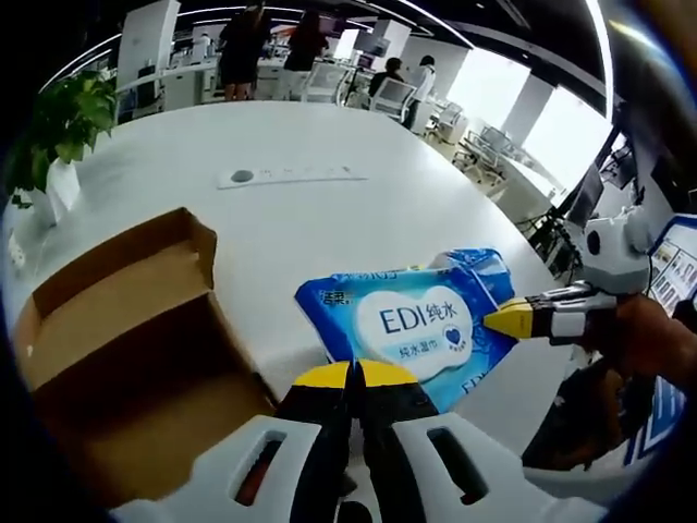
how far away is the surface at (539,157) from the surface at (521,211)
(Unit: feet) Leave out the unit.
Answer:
8.9
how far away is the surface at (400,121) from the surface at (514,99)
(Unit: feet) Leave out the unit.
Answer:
9.4
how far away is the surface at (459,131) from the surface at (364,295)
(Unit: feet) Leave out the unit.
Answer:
15.0
